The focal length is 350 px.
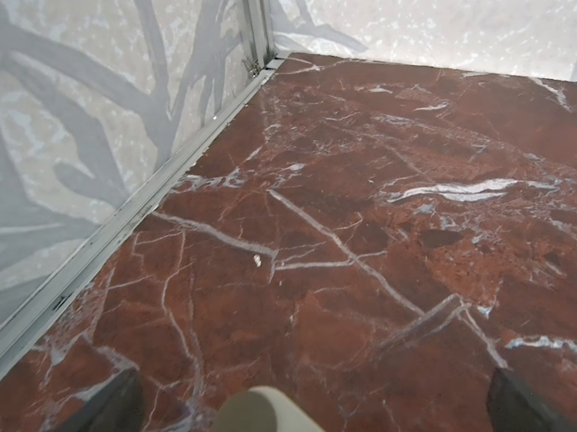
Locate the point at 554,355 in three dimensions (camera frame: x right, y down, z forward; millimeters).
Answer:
(136, 66, 173)

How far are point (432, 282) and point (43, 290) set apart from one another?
29.7 cm

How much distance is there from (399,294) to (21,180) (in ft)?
0.916

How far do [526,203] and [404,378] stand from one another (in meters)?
0.154

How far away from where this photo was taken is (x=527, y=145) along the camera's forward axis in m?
0.275

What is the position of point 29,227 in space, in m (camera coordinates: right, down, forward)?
(-0.198, 0.007, 0.287)

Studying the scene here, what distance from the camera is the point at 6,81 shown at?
25.0 centimetres

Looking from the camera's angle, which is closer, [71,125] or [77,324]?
[77,324]

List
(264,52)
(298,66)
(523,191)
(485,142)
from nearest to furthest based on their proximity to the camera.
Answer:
(523,191), (485,142), (298,66), (264,52)

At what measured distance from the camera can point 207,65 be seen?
0.422 meters

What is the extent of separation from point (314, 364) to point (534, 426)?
123 mm

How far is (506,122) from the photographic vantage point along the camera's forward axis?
298 mm

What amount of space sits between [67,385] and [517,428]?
207mm

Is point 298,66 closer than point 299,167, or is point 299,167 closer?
point 299,167

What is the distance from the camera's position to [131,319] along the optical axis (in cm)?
21.8

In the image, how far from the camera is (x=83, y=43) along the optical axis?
28.9 cm

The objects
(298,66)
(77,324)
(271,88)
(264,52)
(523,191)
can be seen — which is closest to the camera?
(77,324)

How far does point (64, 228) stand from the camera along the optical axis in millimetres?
311

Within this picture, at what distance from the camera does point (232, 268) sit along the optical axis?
0.764 feet

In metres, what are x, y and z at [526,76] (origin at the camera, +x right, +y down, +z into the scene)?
(0.252, -0.138, 0.342)

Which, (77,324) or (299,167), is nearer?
(77,324)

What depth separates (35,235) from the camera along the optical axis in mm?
292

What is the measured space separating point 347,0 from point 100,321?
1.320 ft
